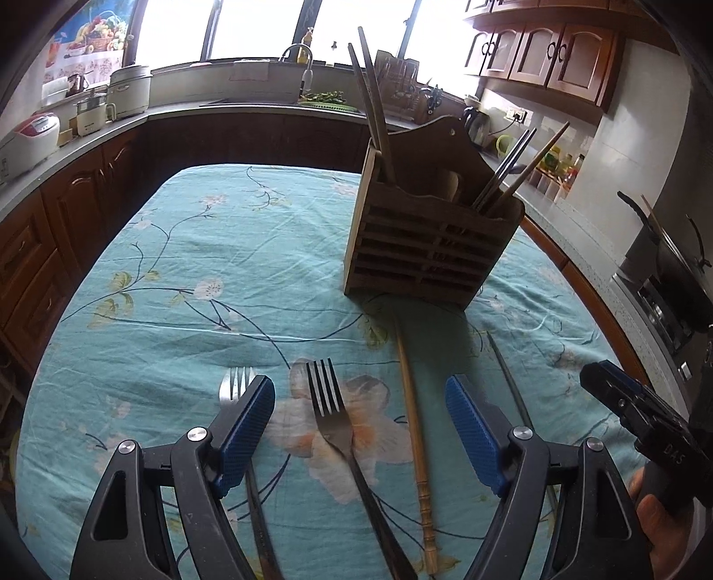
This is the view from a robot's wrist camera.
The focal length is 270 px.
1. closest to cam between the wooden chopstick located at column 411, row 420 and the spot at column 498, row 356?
Going with the wooden chopstick located at column 411, row 420.
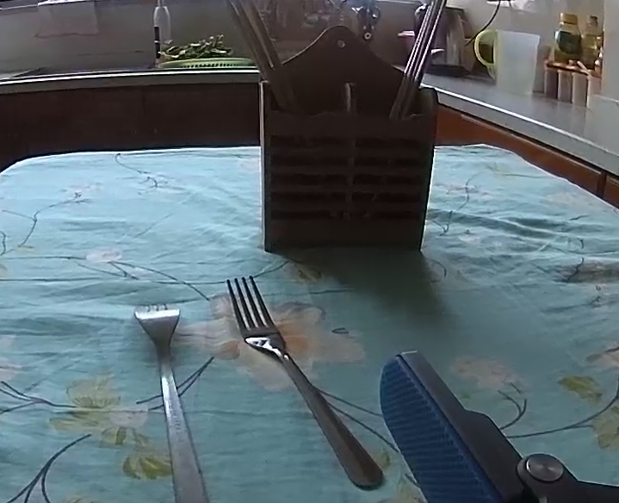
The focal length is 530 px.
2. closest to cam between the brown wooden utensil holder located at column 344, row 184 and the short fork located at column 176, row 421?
Going with the short fork.
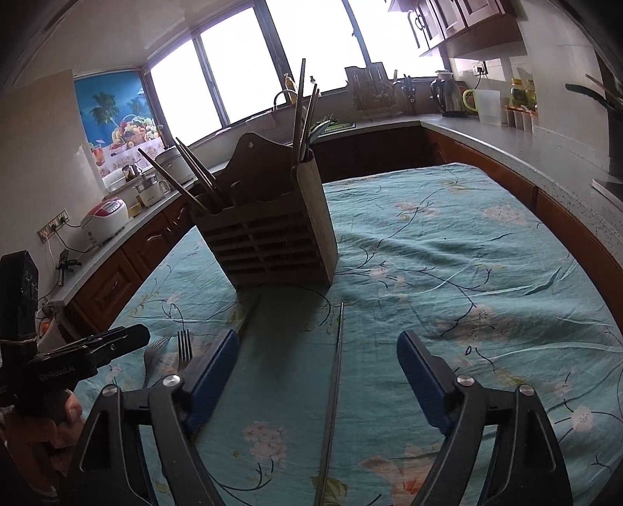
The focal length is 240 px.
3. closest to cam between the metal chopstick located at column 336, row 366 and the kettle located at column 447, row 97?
Going with the metal chopstick.
